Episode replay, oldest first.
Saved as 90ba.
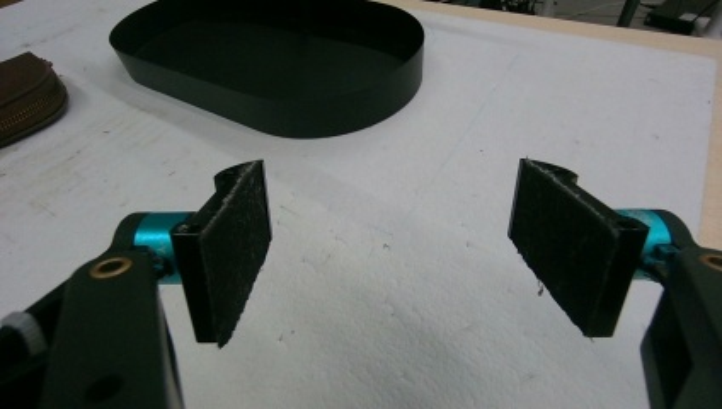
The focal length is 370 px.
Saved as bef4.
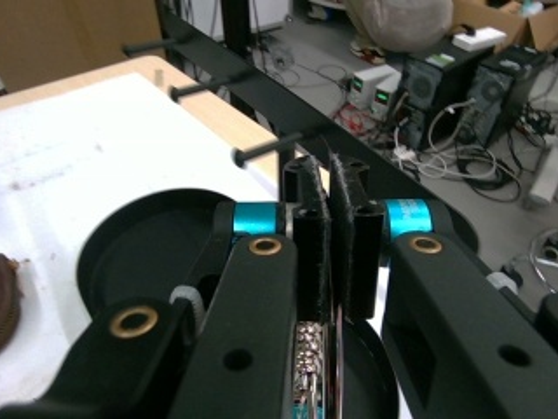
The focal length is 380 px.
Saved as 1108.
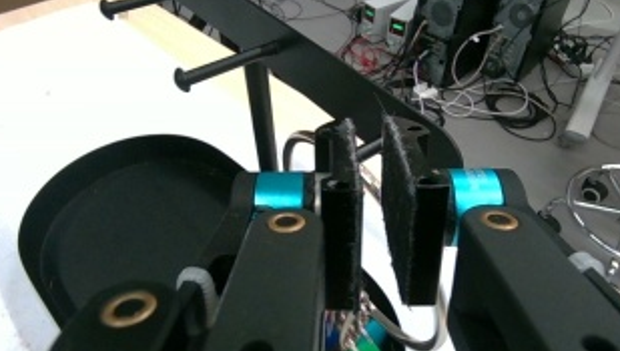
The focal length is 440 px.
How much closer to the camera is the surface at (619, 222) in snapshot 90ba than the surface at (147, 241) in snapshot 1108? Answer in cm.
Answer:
25.6 centimetres
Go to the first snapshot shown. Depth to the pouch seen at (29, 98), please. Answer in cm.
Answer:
roughly 27.0 centimetres
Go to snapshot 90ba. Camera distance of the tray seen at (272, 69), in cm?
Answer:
roughly 31.3 centimetres
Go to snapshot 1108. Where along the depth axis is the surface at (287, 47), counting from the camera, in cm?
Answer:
roughly 16.7 centimetres
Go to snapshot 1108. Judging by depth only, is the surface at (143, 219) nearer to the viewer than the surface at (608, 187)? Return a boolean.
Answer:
true
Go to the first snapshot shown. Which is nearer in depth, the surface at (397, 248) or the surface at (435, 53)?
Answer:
the surface at (397, 248)
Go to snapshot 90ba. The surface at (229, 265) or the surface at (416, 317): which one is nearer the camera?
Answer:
the surface at (229, 265)
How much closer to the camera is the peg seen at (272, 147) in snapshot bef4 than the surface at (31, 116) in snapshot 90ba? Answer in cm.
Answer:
10.2 centimetres
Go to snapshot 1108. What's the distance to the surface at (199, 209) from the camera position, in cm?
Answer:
roughly 34.9 centimetres
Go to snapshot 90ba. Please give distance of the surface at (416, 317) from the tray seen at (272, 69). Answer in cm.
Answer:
roughly 24.6 centimetres
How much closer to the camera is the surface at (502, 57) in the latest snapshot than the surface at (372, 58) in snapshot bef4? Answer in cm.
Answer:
60.9 centimetres
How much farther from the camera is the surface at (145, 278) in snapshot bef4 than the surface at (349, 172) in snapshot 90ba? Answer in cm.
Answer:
11.9 centimetres
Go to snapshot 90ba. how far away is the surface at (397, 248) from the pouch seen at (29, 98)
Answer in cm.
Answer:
roughly 29.3 centimetres
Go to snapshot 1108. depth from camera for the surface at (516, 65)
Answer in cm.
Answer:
roughly 152.3 centimetres
